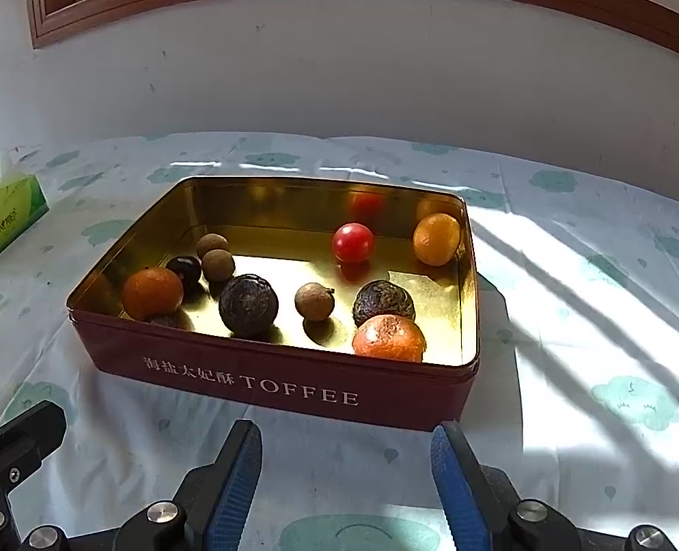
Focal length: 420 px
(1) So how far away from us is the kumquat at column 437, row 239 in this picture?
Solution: Around 30.1 centimeters.
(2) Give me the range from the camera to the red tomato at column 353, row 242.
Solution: Estimated at 30.5 centimeters.
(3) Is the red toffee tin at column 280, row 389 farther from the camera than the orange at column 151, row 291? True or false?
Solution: false
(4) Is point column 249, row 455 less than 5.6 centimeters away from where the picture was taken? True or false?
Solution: false
